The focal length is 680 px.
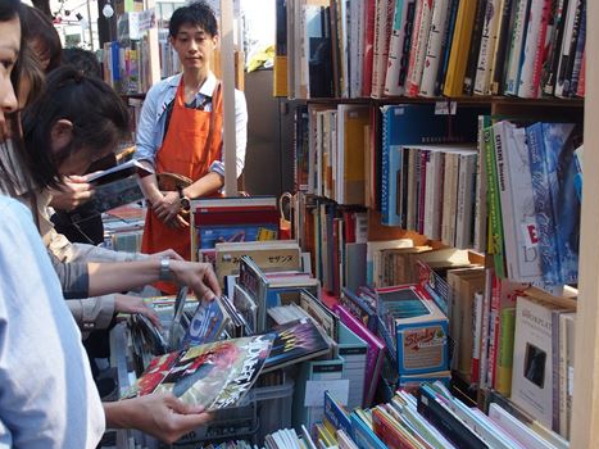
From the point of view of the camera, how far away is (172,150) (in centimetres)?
348

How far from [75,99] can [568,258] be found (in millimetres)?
1338

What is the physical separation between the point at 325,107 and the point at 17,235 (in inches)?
105

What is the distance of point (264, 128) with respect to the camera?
4.40 m

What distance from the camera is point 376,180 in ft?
8.78

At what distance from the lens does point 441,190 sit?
2148 millimetres

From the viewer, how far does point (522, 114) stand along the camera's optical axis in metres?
1.83

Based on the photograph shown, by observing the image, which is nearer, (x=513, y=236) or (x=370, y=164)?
(x=513, y=236)

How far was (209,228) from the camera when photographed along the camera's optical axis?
2.91 m

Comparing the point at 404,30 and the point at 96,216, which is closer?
the point at 404,30

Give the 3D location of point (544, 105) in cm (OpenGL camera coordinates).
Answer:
(64, 31, -183)

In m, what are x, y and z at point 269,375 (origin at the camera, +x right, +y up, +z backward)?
(-0.07, -0.35, -1.59)

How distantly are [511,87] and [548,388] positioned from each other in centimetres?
75

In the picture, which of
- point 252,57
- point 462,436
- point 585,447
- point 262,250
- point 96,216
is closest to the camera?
point 585,447

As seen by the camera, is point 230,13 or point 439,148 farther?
point 230,13

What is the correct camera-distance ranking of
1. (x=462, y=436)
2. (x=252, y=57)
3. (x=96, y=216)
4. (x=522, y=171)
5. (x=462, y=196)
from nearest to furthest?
(x=462, y=436), (x=522, y=171), (x=462, y=196), (x=96, y=216), (x=252, y=57)

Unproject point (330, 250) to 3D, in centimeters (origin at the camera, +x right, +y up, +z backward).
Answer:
(14, -12, -316)

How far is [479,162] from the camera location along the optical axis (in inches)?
74.4

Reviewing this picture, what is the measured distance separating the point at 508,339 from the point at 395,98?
3.41 feet

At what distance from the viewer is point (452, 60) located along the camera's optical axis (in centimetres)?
199

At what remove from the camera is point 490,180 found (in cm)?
178

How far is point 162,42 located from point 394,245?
4.60 m

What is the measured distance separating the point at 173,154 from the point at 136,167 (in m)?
0.88
